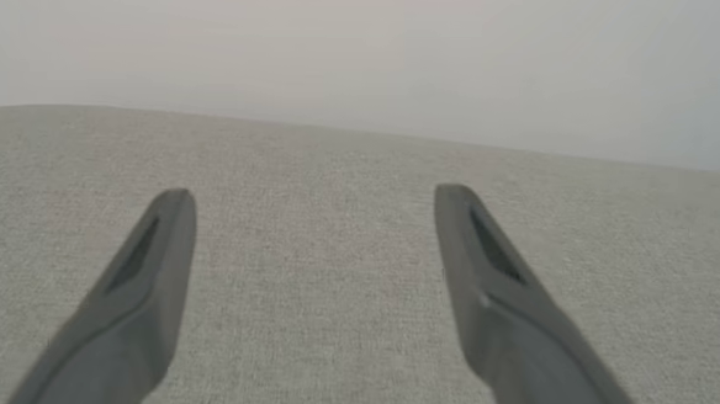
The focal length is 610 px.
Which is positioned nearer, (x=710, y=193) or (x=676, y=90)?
(x=710, y=193)

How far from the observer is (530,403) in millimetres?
72

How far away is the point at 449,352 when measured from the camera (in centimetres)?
29.1

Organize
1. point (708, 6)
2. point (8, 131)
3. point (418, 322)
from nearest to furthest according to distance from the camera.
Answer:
point (418, 322), point (8, 131), point (708, 6)

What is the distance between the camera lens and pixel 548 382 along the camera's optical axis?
0.072 metres

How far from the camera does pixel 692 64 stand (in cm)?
69.5

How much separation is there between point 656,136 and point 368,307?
58.0 cm

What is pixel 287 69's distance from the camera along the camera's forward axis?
2.217ft

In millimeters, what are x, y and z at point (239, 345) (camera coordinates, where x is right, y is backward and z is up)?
(-54, -280, -63)

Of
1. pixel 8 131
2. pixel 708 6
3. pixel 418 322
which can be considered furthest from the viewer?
pixel 708 6

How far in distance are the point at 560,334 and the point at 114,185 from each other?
1.147ft

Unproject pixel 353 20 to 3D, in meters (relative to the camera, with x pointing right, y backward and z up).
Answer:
(-0.007, -0.646, 0.201)

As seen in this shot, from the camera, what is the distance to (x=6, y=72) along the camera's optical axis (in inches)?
26.15

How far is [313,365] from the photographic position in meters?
0.277

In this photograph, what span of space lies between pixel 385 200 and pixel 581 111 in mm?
429

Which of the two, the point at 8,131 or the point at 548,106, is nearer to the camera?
the point at 8,131

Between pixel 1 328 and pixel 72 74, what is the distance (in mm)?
476

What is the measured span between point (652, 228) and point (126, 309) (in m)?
0.383

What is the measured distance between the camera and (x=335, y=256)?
337 mm

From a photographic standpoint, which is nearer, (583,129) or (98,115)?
(98,115)

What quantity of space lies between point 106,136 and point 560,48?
49.4 cm

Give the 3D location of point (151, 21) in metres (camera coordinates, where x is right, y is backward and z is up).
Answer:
(-0.232, -0.637, 0.200)

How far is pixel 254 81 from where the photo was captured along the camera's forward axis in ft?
2.240
